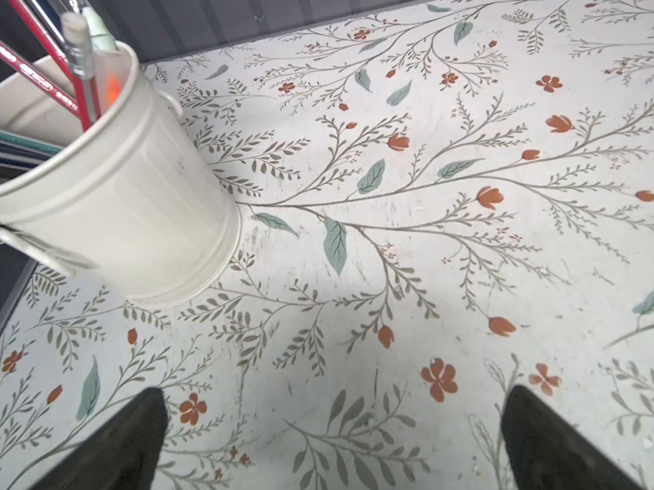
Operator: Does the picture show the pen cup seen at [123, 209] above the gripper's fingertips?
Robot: Yes
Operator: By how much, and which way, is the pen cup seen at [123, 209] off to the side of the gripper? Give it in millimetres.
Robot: Left 97mm
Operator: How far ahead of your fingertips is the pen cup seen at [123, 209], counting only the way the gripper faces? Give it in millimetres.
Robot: 80mm
